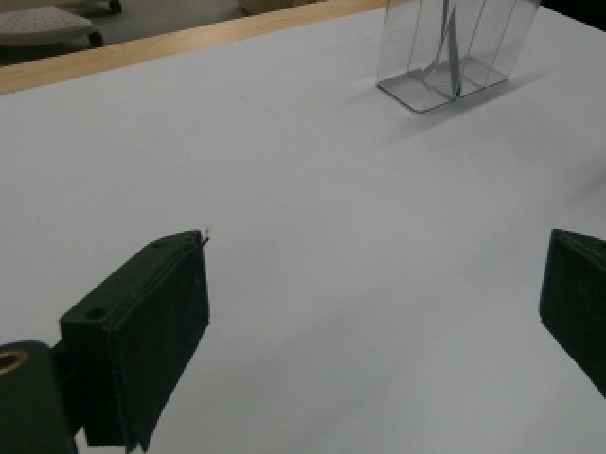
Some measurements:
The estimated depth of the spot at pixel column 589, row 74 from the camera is 395 millimeters.
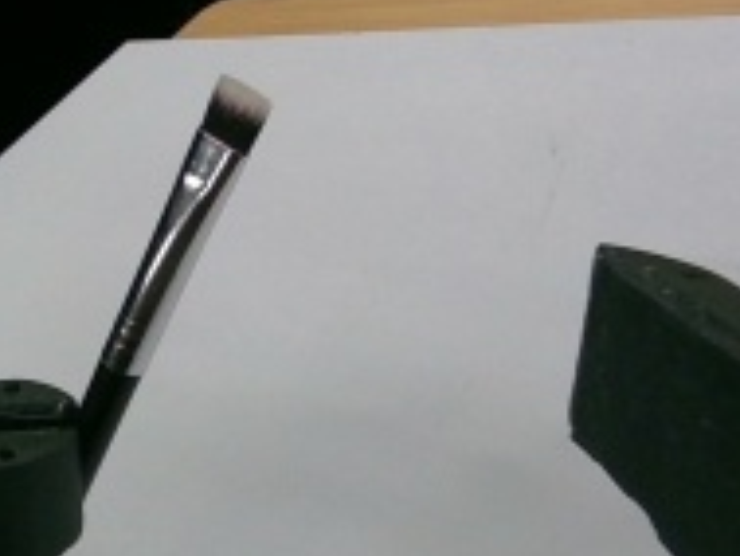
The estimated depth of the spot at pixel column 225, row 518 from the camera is 272 millimeters.
